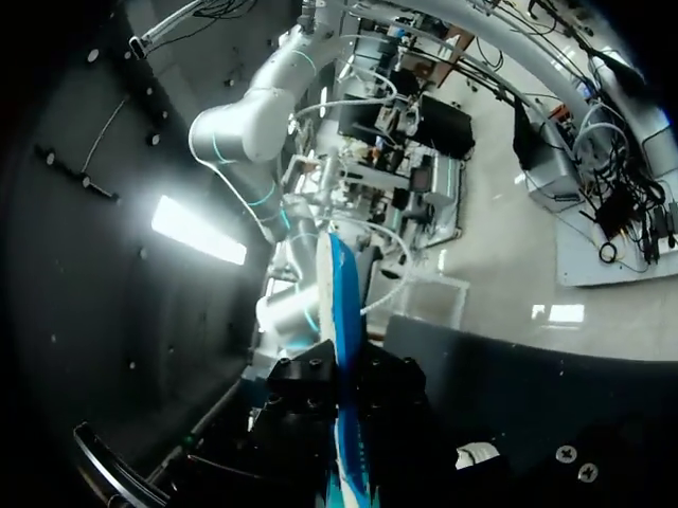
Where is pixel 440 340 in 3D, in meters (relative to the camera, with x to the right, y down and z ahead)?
(0.168, 0.144, 0.372)

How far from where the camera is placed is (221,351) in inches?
197.27

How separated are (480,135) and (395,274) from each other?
1.476 metres

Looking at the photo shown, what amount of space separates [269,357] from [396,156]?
20.861 ft

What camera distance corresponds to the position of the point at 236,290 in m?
5.512

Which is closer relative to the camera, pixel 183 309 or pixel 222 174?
pixel 222 174

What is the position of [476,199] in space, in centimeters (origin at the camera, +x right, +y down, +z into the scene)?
(98.8, -49.0, 149.2)

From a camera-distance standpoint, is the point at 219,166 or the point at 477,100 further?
the point at 477,100

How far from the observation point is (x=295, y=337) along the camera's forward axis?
373 millimetres

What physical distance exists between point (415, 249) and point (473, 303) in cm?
118.9

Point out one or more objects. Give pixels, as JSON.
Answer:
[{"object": "insole", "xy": [342, 319]}]

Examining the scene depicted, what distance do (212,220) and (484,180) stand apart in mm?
4021

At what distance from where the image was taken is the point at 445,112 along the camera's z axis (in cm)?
160.2

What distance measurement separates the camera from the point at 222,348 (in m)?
5.086

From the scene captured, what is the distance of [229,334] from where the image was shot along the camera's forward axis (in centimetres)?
540.4

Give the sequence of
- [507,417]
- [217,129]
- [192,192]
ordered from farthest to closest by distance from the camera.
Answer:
[192,192], [217,129], [507,417]

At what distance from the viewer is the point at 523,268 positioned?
0.903m

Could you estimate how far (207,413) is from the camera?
292.0 cm
